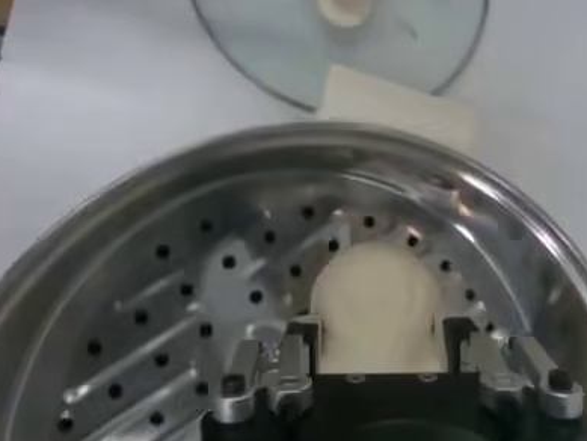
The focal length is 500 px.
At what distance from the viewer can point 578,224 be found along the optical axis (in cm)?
45.5

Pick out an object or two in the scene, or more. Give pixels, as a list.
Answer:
- perforated tray [174, 349]

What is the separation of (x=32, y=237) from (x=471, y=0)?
441 millimetres

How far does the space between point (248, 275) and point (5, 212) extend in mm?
234

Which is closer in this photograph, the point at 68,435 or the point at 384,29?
the point at 68,435

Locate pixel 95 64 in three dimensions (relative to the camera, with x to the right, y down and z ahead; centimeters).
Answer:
(-15.8, -12.7, 42.4)

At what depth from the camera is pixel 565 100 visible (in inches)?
18.44

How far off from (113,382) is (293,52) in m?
0.303

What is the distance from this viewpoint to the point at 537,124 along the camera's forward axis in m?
0.461

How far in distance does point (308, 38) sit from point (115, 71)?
0.164 metres

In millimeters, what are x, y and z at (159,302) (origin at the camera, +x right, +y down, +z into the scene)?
(-68, 42, 268)

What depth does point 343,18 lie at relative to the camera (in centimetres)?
42.8

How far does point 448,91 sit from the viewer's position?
452mm

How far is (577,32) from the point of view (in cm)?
47.8

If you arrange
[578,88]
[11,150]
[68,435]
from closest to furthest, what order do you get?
[68,435] → [11,150] → [578,88]

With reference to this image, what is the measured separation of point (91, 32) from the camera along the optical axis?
0.427 meters

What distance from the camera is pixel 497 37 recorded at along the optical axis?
18.36 inches

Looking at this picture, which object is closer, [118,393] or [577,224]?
[118,393]
